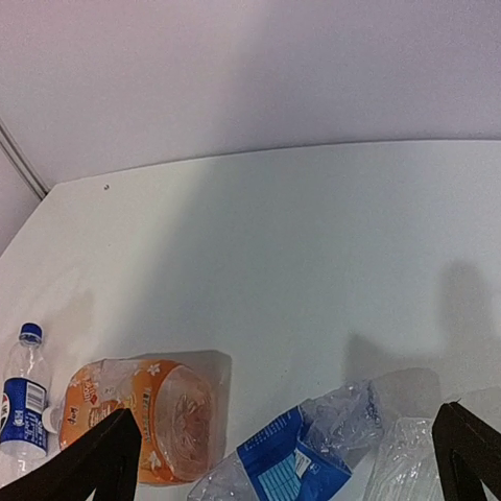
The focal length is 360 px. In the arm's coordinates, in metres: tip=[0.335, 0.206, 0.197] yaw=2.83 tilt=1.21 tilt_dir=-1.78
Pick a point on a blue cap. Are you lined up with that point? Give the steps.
Blue cap: pixel (31, 331)
Spot straight below the gripper: (345, 480)
Gap right in the picture ≈ -0.377 m
Gap up in the picture ≈ 0.160 m
Picture right, in the arm's axes = (cos(yaw), sin(yaw)) = (cos(2.83), sin(2.83)) = (-0.952, 0.307)
Picture up, in the arm's axes = (-sin(yaw), cos(yaw)) = (-0.307, -0.952)
Move = gap right × picture right + gap up × picture up = -0.377 × (-0.952, 0.307) + 0.160 × (-0.307, -0.952) = (0.310, -0.268) m
New position = tip + move = (0.335, 0.206) + (0.310, -0.268) = (0.645, -0.062) m
Length of the move = √(0.310² + (-0.268)²) = 0.410 m
Lined up (within 0.02 m)? 0.410 ≥ 0.02, so no
